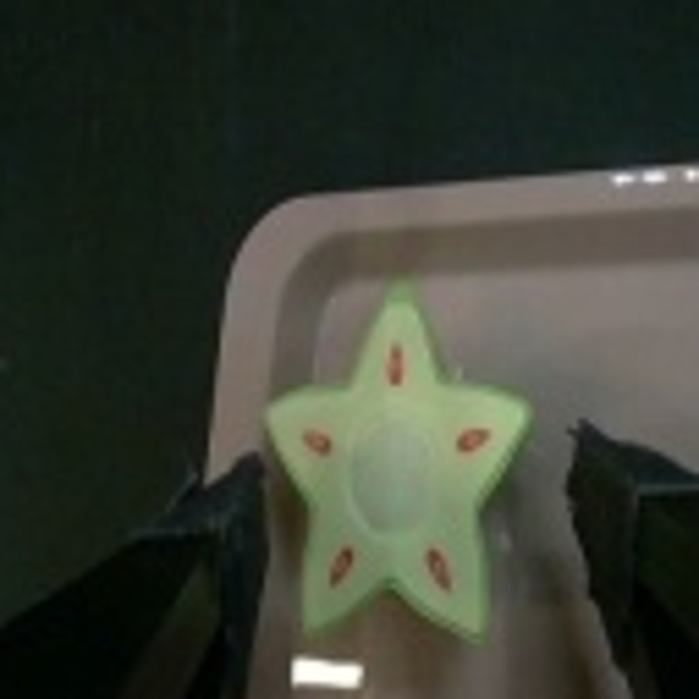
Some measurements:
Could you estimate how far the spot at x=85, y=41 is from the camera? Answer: Approx. 221 mm.
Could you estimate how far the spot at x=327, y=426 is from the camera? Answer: Approx. 157 mm.
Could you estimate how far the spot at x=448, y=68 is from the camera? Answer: Approx. 191 mm.
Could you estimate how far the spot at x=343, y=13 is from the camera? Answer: Approx. 200 mm.
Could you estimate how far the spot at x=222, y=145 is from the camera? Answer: Approx. 205 mm.
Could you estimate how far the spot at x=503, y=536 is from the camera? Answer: Approx. 173 mm.
